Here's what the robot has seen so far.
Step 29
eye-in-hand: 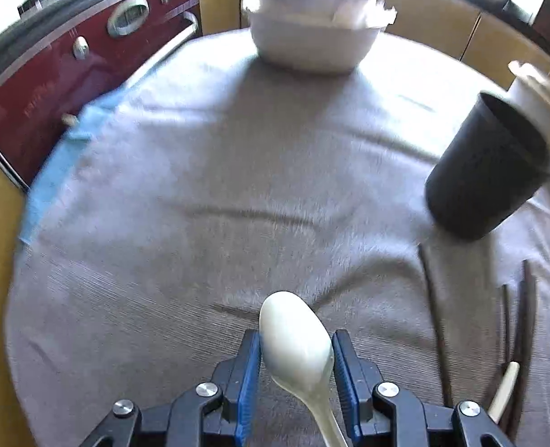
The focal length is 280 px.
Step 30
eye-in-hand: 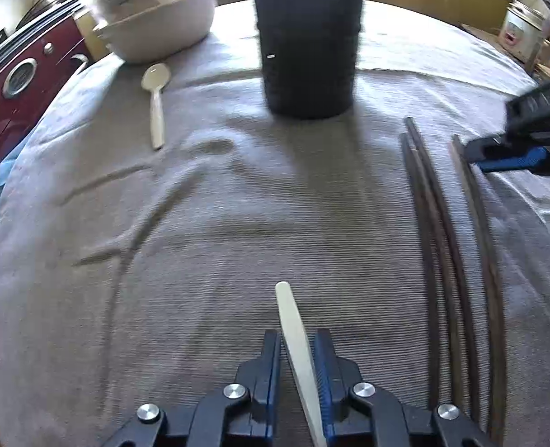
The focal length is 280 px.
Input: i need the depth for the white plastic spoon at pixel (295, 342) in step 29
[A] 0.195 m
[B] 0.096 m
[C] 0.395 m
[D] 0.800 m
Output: B
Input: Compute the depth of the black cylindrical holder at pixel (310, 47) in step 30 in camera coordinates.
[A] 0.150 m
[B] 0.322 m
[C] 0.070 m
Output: A
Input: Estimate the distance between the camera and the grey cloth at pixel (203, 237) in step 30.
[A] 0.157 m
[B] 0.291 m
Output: A
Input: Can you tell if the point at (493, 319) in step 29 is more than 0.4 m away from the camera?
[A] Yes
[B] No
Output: B
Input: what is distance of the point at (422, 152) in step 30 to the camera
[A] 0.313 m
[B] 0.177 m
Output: B
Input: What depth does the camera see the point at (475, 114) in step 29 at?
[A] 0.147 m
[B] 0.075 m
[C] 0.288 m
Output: A
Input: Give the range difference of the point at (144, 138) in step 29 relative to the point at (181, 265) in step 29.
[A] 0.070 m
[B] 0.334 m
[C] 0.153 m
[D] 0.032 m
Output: A
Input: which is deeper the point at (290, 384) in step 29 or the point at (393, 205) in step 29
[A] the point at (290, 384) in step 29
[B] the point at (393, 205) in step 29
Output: B
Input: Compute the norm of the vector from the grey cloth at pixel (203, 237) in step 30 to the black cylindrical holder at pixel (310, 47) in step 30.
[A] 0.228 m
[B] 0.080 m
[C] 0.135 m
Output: C
